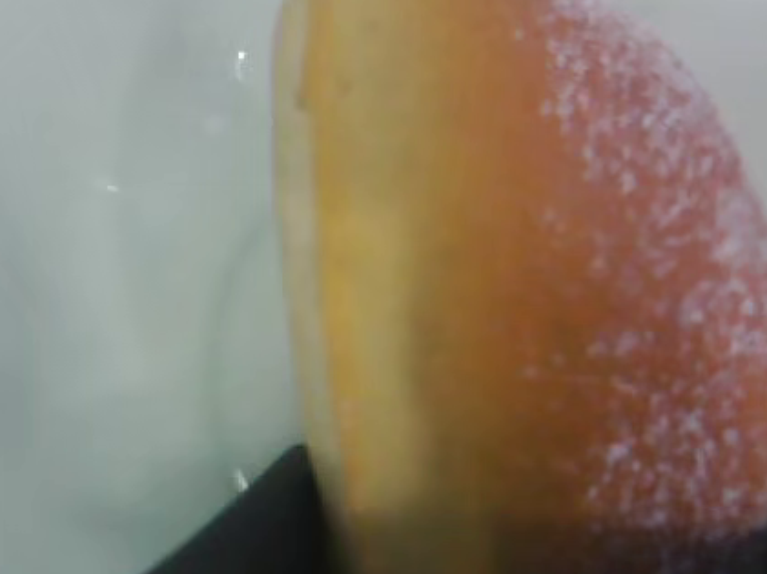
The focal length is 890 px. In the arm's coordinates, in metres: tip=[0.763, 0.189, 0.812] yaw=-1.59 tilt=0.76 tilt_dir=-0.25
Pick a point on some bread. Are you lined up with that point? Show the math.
Bread: at (545, 339)
Going straight down, the gripper lands at: (533, 509)
Error right in the picture ~ -0.009 m
Error up in the picture ~ 0.011 m
Picture right, in the arm's axes = (cos(yaw), sin(yaw)) = (cos(-1.59), sin(-1.59)) = (-0.019, -1.000)
Picture up, in the arm's axes = (-sin(yaw), cos(yaw)) = (1.000, -0.019)
Move = error right * picture right + error up * picture up = -0.009 * (-0.019, -1.000) + 0.011 * (1.000, -0.019) = (0.011, 0.009) m
New position = tip + move = (0.763, 0.189) + (0.011, 0.009) = (0.774, 0.198) m
Length of the move = sqrt(0.011**2 + 0.009**2) = 0.014 m
Lined up (within 0.02 m)? 0.014 < 0.02, so yes
